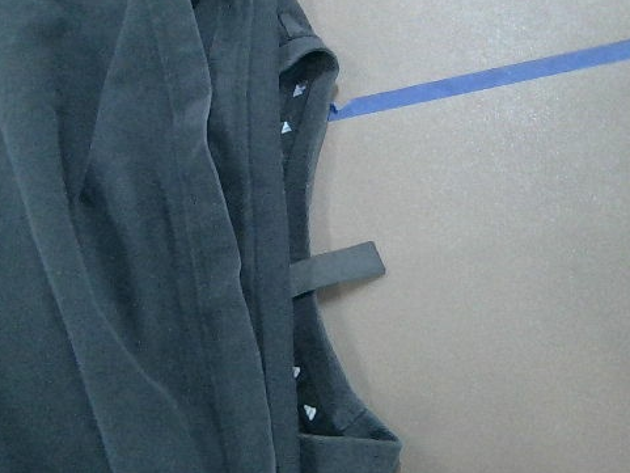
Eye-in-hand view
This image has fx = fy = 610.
Operator: Say the depth of point [426, 336]. Answer in a sentence.
Robot: I'd say 24.8 cm.
Operator: Point [236, 402] — depth? Answer in a sentence.
Robot: Its depth is about 24.3 cm.
Operator: Say the depth of point [612, 355]. Tell me briefly.
Robot: 23.1 cm from the camera.
